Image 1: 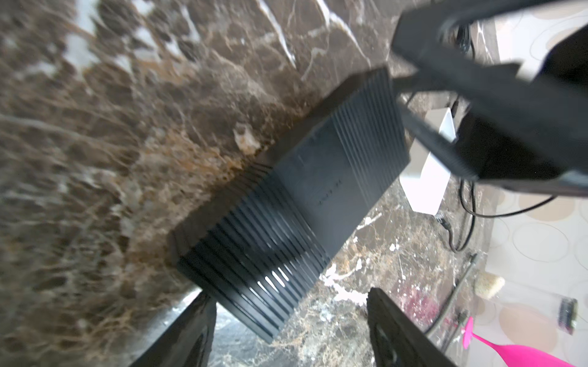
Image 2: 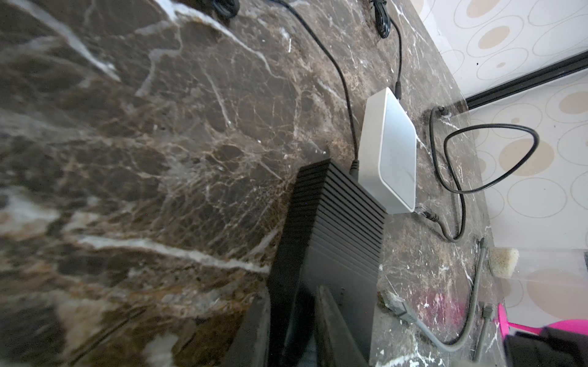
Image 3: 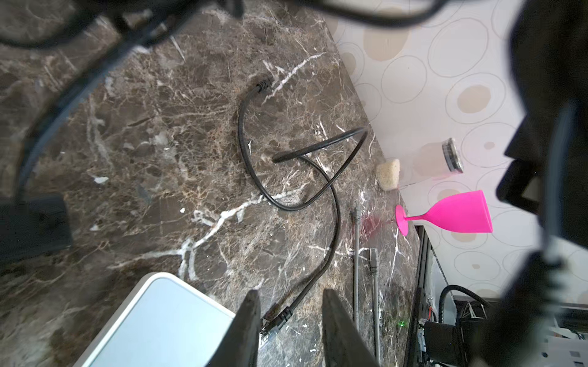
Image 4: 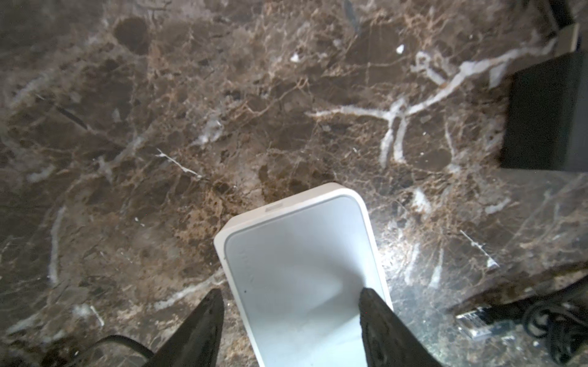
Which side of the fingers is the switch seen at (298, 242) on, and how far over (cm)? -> right by 0.5
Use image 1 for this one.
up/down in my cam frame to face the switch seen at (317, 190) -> up
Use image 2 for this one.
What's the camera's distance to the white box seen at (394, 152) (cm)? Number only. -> 19.0
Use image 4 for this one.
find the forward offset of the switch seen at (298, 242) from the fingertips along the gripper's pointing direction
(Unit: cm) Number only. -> 1.0
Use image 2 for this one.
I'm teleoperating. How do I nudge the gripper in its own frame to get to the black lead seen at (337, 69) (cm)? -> right by 4.7, up by 9.0, forward by 15.6
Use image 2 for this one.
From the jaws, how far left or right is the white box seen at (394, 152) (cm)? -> right by 9.8
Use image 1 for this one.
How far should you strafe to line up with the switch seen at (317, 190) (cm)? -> right by 1.5
